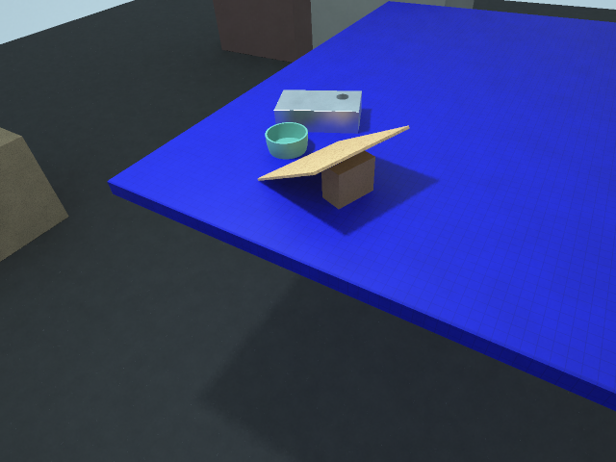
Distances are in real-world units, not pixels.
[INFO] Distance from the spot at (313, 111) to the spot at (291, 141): 6.8 centimeters
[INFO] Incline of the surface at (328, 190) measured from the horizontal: 90 deg
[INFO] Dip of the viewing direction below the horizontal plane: 42 deg
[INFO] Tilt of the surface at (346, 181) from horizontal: 90 deg
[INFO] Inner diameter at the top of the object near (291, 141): 6.7 centimeters
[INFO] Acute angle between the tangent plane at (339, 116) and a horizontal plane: 90 deg
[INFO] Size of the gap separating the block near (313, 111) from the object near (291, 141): 2.4 centimeters
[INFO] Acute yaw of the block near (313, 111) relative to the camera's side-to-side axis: 9 deg
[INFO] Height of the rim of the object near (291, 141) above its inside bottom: 2.7 centimeters
